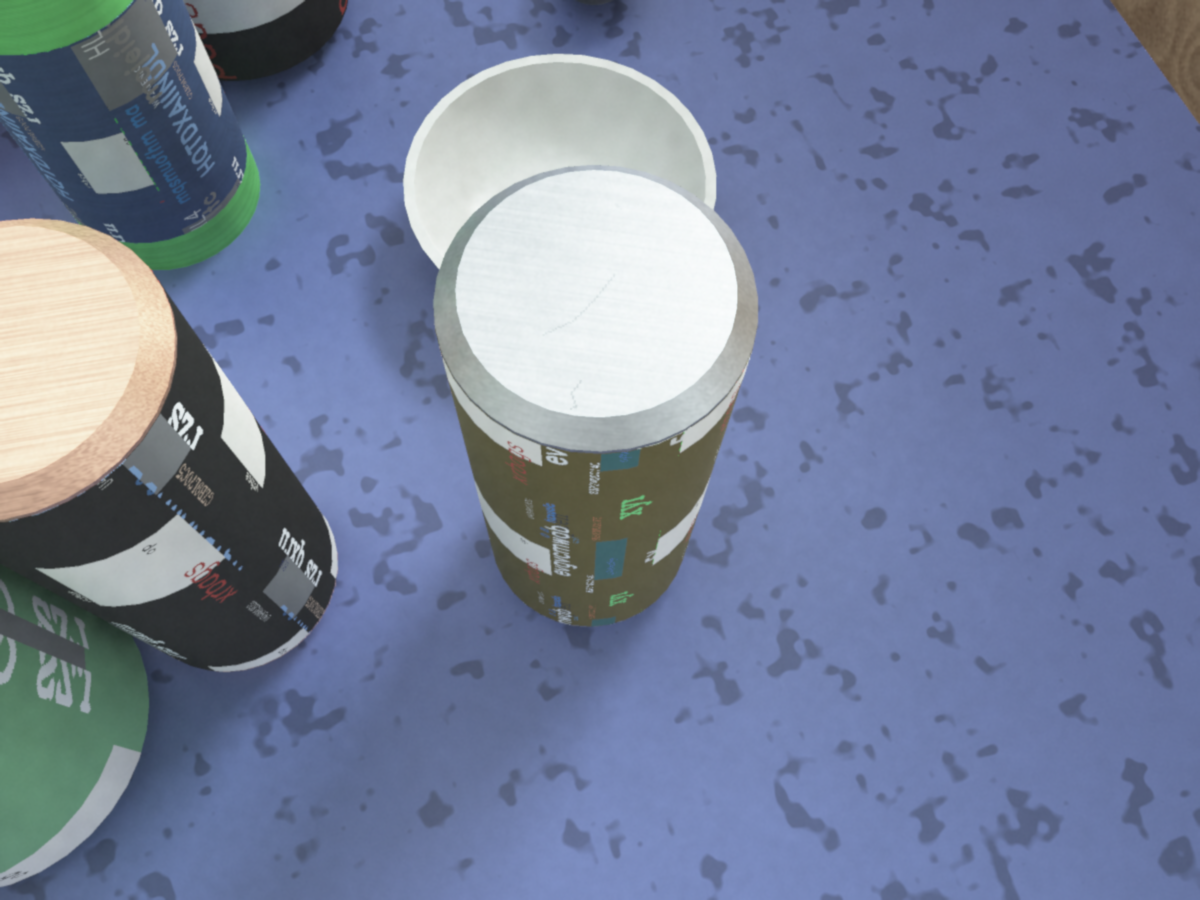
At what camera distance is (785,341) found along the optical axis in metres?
0.32

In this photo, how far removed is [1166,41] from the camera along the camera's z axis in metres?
0.55

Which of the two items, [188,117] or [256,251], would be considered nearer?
[188,117]

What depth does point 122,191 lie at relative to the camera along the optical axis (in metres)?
0.29

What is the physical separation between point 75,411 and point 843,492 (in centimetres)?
20.4

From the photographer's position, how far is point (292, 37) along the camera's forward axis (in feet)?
1.11

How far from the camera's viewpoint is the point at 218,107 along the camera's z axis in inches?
11.70

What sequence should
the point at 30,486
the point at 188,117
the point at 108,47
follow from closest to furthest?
the point at 30,486 < the point at 108,47 < the point at 188,117

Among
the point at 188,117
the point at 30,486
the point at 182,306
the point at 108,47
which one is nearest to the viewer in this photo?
the point at 30,486

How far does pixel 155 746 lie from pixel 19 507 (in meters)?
0.14

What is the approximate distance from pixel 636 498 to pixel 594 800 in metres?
0.11

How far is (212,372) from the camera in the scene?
0.19 meters

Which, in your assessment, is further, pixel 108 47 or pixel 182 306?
pixel 182 306

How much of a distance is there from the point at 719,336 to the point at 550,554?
0.241ft

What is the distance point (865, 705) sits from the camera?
0.28 meters

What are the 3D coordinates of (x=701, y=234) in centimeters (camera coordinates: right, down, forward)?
(1.7, -3.5, 17.7)

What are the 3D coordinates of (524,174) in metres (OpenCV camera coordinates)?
(-0.023, -0.085, 0.336)

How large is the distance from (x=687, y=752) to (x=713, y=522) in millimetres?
62

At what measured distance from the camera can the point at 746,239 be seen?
0.33 meters

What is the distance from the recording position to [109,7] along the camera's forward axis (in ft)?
0.79

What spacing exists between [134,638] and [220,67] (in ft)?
0.58

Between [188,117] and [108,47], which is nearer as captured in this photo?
[108,47]

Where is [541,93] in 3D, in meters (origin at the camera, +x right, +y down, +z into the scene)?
(-0.018, -0.109, 0.331)
